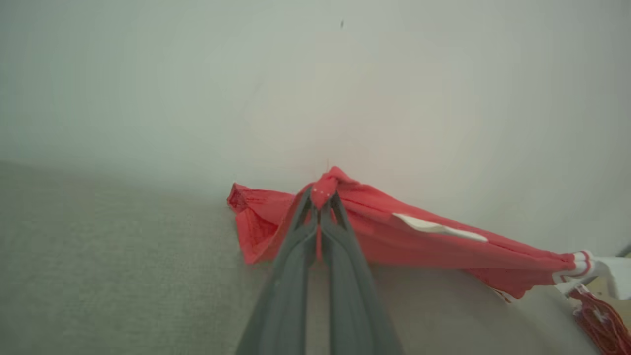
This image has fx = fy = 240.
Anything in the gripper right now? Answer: Yes, some red fabric
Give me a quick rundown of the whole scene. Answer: Two dark gripper fingers come up from the bottom and meet at a bunched red cloth with white trim. Behind it is a plain pale wall above a grey surface. Some reddish strands and a white item are partly visible at the right edge.
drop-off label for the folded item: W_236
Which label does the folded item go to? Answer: W_236
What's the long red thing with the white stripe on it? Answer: It's a piece of red cloth, probably a garment, with white trim.
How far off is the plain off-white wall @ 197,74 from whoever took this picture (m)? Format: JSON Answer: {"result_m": 0.326}
